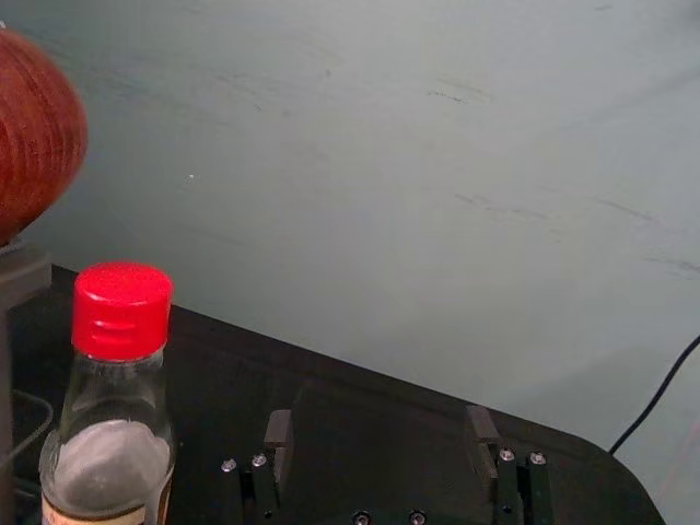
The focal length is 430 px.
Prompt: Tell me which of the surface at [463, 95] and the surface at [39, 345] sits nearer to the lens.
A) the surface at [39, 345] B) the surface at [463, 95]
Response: A

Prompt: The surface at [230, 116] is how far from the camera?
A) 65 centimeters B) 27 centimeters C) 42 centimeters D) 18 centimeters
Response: A

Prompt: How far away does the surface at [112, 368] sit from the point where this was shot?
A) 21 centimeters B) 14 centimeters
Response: B

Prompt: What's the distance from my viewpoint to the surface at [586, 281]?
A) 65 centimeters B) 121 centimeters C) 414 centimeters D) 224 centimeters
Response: A

